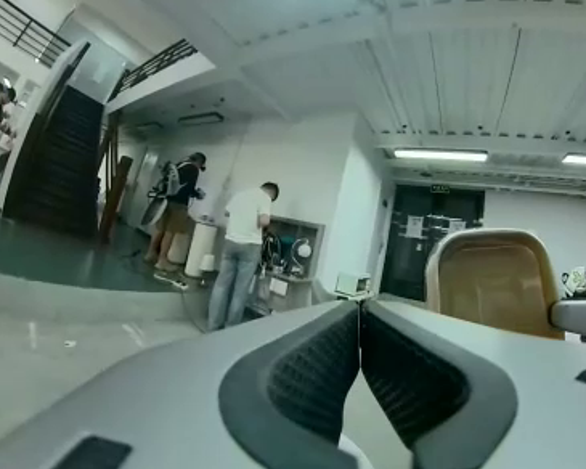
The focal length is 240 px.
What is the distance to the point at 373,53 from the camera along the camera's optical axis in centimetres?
179.9

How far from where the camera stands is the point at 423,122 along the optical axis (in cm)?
268.2

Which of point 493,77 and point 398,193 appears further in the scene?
point 398,193

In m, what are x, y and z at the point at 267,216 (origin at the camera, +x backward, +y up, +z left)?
(-2.537, 0.184, 0.263)

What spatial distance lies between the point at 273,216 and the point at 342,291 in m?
1.28

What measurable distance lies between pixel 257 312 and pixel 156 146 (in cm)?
476.1

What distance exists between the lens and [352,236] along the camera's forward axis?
3276 mm

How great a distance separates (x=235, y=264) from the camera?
2584mm

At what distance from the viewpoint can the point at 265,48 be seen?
2012mm

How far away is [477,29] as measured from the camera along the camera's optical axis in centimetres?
108.9

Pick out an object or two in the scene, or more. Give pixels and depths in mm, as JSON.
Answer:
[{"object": "container", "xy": [498, 280], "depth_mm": 180}]

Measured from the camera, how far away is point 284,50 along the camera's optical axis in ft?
6.20

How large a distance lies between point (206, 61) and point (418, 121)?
284.8cm

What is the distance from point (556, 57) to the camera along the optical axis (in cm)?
89.7

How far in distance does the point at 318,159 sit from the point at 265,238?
1193 millimetres

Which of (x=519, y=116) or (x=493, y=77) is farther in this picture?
(x=519, y=116)

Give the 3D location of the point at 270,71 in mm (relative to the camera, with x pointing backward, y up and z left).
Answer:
(-2531, 1891, 354)

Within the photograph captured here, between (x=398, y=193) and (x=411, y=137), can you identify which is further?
(x=398, y=193)
